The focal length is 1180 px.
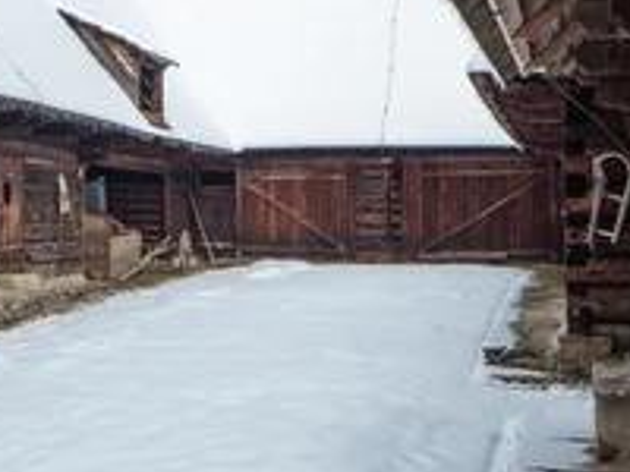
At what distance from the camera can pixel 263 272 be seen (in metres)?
24.8

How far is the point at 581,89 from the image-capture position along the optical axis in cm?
1293

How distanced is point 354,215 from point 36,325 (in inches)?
517

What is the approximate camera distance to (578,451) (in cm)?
952

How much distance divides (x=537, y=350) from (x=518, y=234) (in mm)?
14516

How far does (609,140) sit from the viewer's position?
13.3 m

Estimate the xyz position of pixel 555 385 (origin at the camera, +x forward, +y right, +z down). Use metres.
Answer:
(12.25, 2.28, 1.45)

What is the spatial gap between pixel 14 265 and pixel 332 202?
12049 mm

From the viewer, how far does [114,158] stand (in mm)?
23643

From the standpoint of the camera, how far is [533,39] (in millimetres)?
9659

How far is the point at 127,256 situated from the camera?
74.8ft

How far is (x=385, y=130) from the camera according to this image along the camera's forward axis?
91.0ft

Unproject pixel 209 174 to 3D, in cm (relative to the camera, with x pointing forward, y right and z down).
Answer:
(2946, -263, -153)

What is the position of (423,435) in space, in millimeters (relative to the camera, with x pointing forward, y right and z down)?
(9608, 811, 1554)

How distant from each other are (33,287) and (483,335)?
663cm

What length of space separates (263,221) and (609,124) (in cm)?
1638

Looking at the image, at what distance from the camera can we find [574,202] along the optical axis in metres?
12.9
